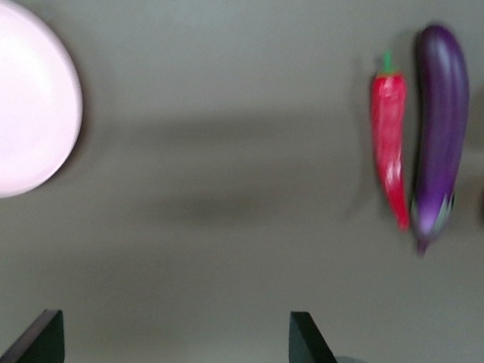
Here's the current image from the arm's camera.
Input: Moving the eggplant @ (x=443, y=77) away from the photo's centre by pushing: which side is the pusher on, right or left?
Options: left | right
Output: left
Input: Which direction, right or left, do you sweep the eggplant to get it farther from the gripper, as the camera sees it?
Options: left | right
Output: right
